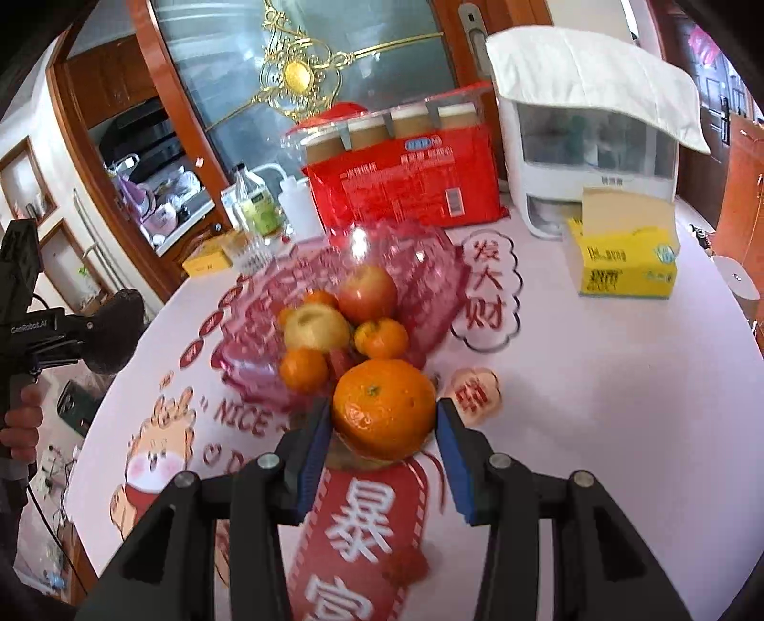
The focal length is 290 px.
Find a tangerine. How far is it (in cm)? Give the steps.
Position in the image: (383, 404)
Endpoints: (333, 410), (435, 410)
Size in the image = 435 - 333 = 102 px
Actual size ≈ 4.1 cm
Distance from the camera = focal length × actual size / size in the image = 290 × 4.1 / 102 = 11.7 cm
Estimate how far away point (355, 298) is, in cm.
29.3
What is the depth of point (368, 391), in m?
0.110
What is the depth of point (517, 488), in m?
0.063
